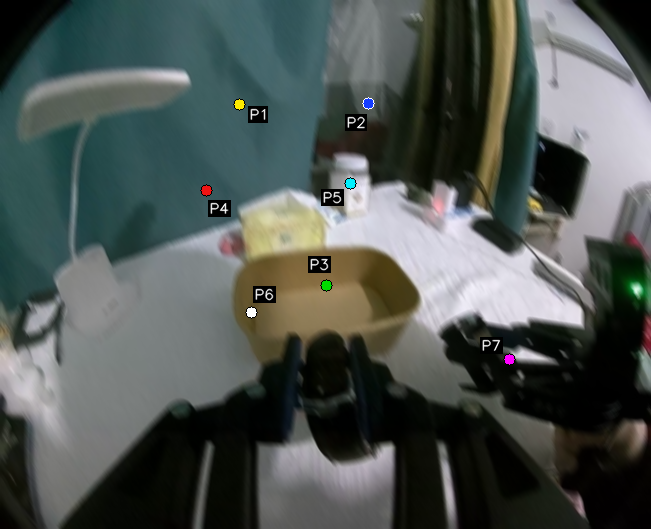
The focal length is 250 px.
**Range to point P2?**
43.8 inches

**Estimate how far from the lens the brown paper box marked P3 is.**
11.8 inches

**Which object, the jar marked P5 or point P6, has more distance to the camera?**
the jar marked P5

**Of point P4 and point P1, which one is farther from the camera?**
point P4

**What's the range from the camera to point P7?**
4.8 inches

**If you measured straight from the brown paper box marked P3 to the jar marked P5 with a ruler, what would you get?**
9.3 inches

